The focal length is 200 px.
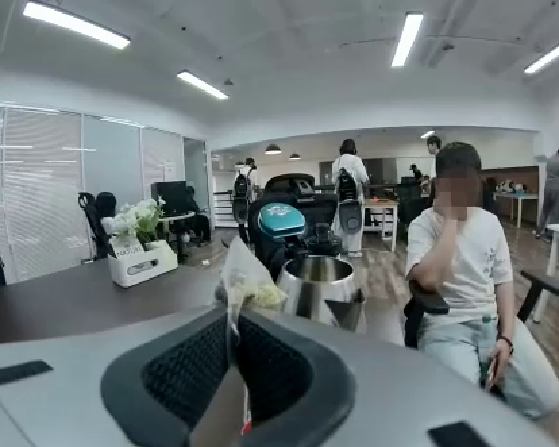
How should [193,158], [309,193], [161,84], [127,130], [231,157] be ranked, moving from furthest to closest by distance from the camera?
[231,157] > [193,158] > [161,84] > [127,130] > [309,193]

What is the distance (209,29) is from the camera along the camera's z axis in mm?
2315

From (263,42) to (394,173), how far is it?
3.873 meters

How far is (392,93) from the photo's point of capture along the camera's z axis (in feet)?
11.525

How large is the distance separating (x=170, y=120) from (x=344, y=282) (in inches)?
179.82

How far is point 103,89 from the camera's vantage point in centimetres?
205.5

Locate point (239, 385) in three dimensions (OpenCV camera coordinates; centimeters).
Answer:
(-5.4, 26.9, 28.8)

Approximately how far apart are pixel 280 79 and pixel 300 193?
4253mm

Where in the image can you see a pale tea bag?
(246, 278)

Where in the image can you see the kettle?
[320, 286]

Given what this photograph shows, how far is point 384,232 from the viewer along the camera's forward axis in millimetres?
3990

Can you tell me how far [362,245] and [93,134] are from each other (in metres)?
4.717

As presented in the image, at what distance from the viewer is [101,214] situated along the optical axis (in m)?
1.529

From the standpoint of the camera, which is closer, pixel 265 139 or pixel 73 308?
pixel 73 308

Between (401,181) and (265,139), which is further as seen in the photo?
(265,139)

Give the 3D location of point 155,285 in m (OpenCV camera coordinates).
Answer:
(-0.413, 0.222, 0.605)

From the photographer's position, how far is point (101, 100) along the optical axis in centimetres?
208.0

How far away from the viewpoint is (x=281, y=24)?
8.103 ft

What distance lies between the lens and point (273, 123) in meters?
4.310
